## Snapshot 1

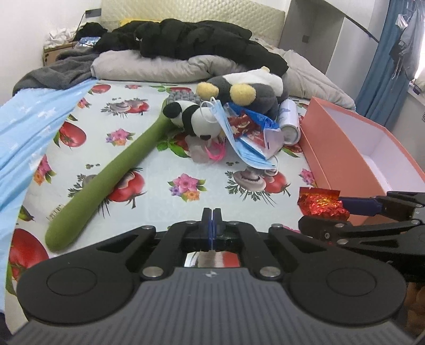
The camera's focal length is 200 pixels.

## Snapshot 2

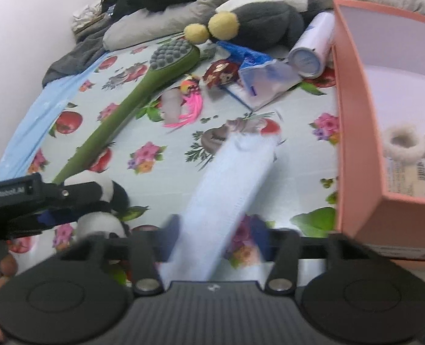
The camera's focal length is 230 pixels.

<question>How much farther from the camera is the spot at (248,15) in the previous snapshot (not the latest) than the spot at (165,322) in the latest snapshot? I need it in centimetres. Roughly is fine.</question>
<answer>147 centimetres.</answer>
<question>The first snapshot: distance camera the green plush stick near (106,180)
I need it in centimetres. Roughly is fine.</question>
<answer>Around 25 centimetres.</answer>
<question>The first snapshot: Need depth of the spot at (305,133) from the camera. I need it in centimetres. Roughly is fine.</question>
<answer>Around 45 centimetres.</answer>
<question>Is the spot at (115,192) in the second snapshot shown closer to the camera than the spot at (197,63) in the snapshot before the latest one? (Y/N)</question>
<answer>Y.</answer>
